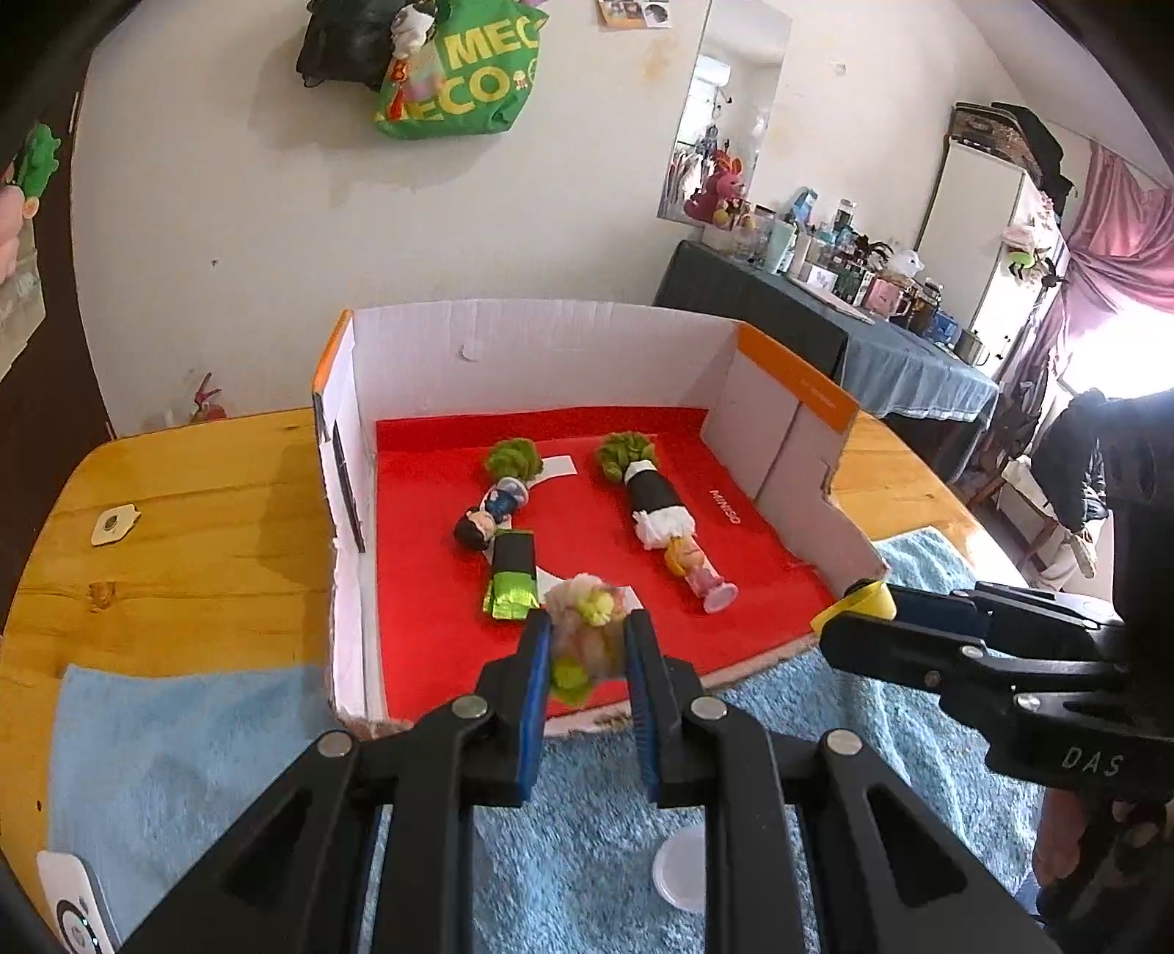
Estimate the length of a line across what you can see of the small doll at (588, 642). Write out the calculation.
Physical size ≈ 3.2 cm
Edges: (583, 573), (592, 693)
Apparent size = √((592 − 583)² + (693 − 573)²) = 120 px
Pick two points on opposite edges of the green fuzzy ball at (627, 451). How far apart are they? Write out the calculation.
Physical size ≈ 3.8 cm
Edges: (600, 465), (650, 441)
Apparent size = √((650 − 600)² + (465 − 441)²) = 55 px
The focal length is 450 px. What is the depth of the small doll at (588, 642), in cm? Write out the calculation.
Depth = focal length × physical size ÷ apparent size = 450 × 3.2 ÷ 120 = 12.0 cm
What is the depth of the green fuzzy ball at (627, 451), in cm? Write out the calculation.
Depth = focal length × physical size ÷ apparent size = 450 × 3.8 ÷ 55 = 31.1 cm
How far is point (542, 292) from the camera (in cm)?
115.2
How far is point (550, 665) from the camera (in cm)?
10.9
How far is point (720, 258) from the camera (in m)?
1.01
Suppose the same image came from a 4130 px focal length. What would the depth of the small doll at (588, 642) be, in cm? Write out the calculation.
Depth = focal length × physical size ÷ apparent size = 4130 × 3.2 ÷ 120 = 110.1 cm
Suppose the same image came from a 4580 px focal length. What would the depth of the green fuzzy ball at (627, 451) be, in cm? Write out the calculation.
Depth = focal length × physical size ÷ apparent size = 4580 × 3.8 ÷ 55 = 316.4 cm
